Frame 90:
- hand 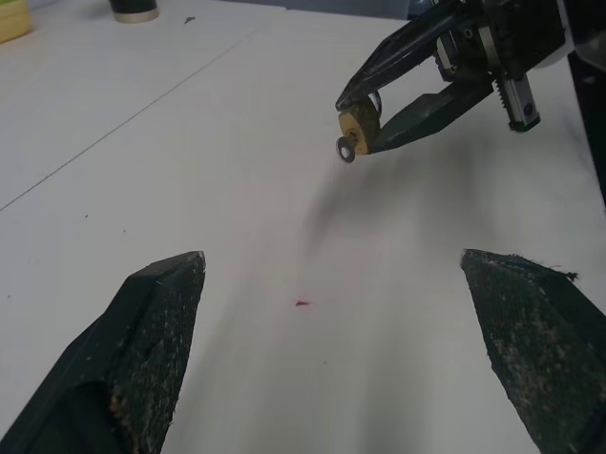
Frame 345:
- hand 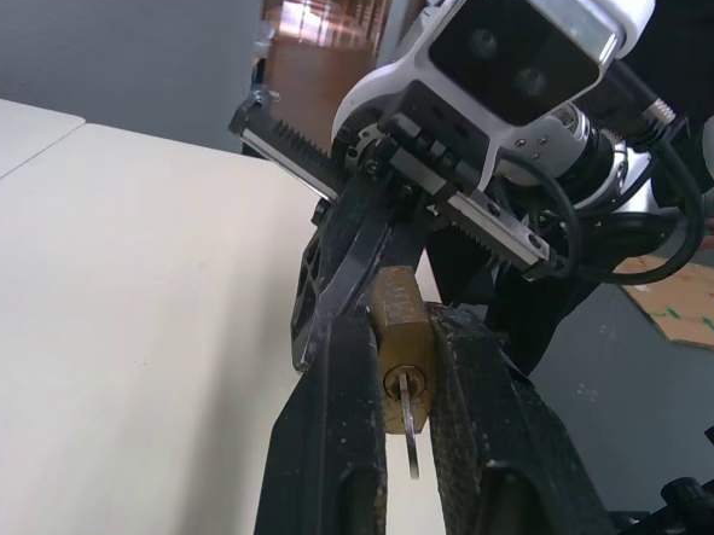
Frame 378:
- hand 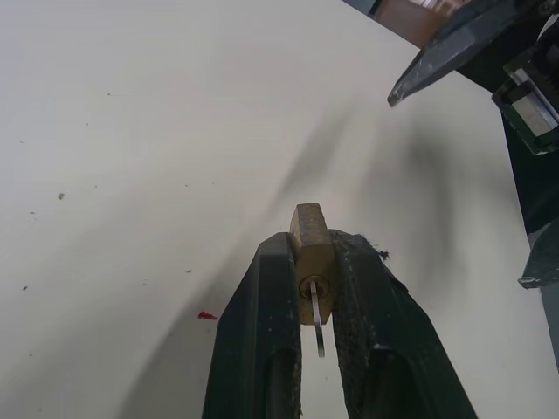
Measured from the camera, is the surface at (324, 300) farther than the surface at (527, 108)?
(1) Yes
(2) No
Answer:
2
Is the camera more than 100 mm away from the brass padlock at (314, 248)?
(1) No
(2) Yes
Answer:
1
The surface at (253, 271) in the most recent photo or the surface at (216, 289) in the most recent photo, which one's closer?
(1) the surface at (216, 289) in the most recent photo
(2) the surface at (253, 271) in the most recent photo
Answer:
2
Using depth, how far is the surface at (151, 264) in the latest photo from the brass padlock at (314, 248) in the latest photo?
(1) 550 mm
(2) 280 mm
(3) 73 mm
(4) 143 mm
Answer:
3
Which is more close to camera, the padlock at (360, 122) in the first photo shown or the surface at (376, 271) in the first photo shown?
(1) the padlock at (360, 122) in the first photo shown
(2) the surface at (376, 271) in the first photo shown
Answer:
1
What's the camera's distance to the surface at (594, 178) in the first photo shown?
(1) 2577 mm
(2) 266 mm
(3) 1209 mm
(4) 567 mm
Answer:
2
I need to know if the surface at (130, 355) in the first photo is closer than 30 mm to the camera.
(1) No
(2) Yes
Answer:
1
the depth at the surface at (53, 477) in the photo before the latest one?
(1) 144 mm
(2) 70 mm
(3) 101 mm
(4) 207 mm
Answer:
4
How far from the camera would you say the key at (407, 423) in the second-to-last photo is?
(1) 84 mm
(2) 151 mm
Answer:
1
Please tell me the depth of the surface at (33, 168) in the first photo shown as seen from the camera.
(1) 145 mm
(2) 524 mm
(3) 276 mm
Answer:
3
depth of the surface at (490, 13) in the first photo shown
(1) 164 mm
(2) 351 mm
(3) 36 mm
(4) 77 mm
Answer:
1
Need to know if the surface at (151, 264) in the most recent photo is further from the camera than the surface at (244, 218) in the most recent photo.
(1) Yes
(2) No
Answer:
2
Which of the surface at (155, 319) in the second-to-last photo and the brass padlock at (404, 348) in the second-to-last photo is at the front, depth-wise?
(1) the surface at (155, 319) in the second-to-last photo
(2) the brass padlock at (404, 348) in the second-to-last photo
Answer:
2
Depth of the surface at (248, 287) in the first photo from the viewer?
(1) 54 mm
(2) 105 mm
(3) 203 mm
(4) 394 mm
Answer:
3
